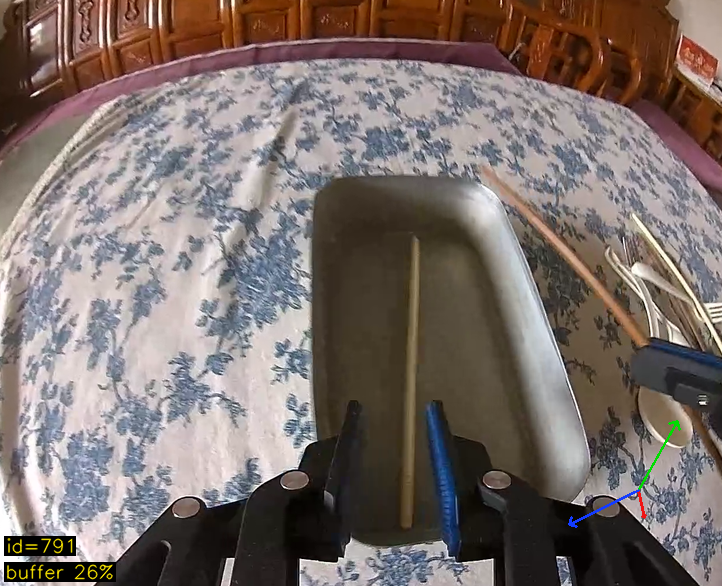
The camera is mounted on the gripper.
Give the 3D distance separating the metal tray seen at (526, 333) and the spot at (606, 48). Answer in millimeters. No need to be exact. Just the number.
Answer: 792
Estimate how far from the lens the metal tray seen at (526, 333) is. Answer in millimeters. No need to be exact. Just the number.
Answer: 194
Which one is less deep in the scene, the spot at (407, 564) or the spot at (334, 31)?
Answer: spot at (407, 564)
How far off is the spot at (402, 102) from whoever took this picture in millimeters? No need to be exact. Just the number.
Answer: 415
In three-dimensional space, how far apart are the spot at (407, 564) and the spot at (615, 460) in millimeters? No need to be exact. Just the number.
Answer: 149
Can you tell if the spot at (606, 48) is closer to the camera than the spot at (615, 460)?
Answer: No.
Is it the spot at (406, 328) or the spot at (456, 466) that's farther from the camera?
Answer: spot at (406, 328)
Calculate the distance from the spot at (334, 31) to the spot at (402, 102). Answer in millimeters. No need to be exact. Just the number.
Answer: 830
